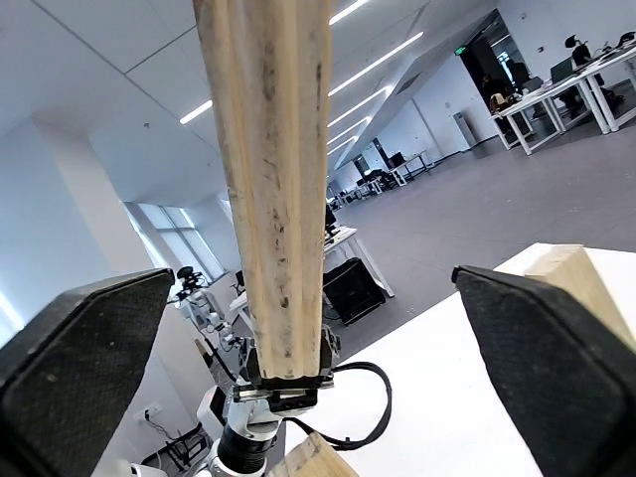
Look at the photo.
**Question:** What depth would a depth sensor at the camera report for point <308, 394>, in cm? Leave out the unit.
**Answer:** 19.7

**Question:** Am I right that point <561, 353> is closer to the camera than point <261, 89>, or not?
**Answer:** Yes.

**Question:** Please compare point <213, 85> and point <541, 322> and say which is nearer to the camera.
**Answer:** point <541, 322>

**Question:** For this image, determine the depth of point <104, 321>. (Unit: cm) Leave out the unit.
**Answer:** 6.6

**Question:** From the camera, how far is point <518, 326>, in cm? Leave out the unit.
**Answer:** 6.7

